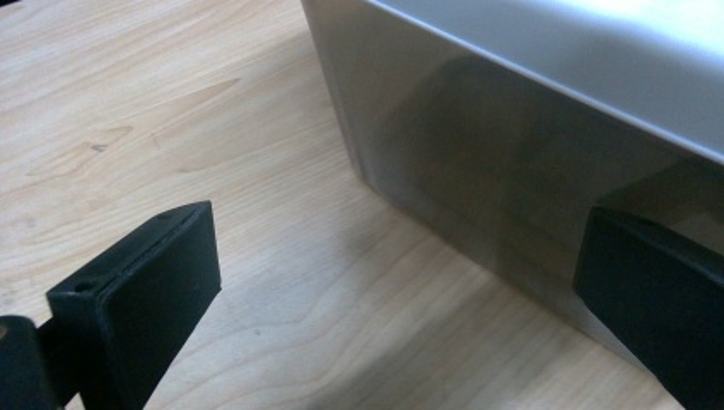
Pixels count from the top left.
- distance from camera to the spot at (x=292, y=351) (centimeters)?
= 15.7
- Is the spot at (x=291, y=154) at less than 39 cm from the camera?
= yes
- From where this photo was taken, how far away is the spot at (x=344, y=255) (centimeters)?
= 17.8
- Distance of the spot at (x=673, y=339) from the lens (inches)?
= 2.7
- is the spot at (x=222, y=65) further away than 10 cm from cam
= yes
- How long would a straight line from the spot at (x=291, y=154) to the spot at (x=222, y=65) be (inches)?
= 3.7
